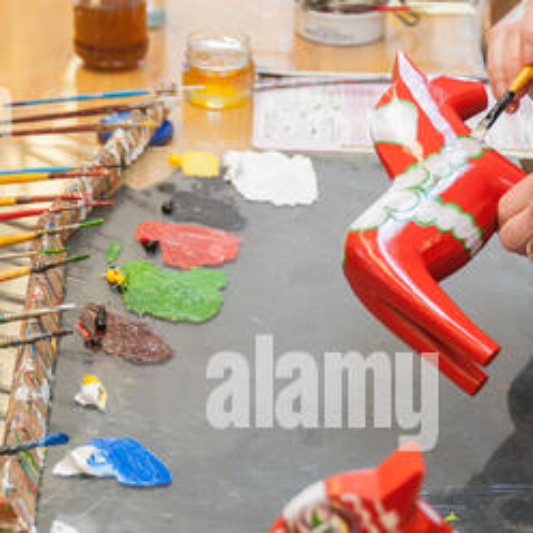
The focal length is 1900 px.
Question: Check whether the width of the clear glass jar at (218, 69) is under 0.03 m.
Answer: no

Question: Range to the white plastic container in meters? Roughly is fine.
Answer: 1.4 m

